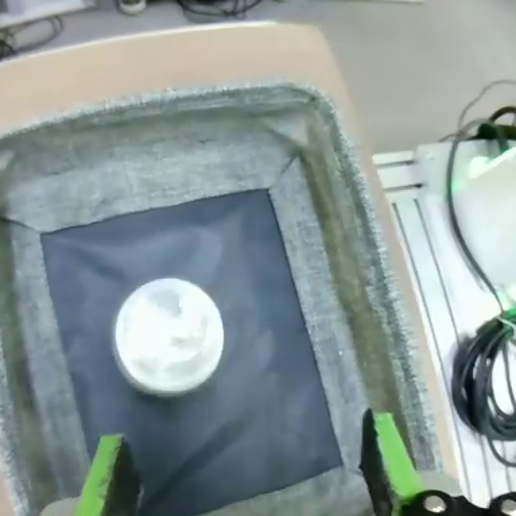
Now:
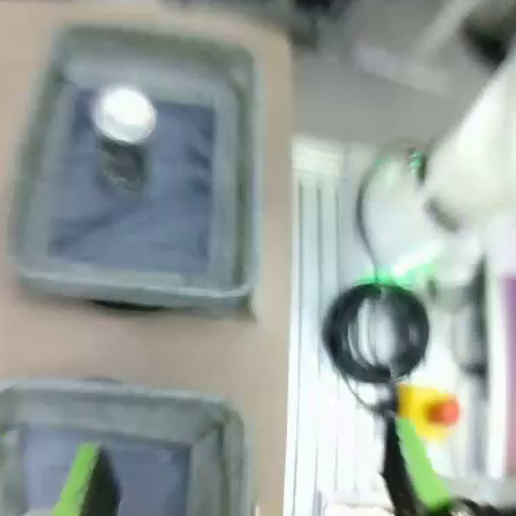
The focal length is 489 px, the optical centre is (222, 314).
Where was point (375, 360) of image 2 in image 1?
[514, 408]
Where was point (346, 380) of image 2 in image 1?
[491, 444]
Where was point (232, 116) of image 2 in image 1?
[297, 189]
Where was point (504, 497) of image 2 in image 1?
out of view
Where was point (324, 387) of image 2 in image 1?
[468, 463]
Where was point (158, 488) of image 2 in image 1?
out of view
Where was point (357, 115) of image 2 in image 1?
[341, 48]
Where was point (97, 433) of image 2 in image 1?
out of view
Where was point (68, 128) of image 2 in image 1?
[51, 308]
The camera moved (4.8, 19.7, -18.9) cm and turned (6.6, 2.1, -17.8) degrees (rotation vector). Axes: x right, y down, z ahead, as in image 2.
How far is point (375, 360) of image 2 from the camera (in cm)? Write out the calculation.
Match in image 1: (514, 408)
Lens distortion: too large to triangulate
Depth by eye ≈ 67.1 cm
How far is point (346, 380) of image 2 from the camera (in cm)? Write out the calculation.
Match in image 1: (491, 444)
Lens distortion: too large to triangulate
Depth by eye ≈ 67.1 cm
